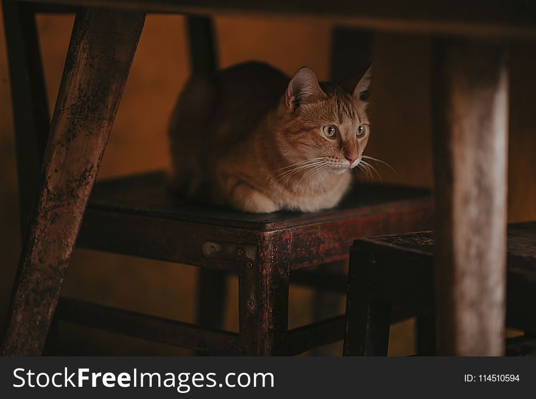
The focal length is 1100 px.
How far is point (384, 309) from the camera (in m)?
1.312
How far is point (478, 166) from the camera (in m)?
1.068
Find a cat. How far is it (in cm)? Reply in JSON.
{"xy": [268, 138], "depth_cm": 151.0}
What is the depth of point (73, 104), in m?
1.314
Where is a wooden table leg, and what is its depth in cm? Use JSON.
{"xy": [471, 194], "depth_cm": 107.4}
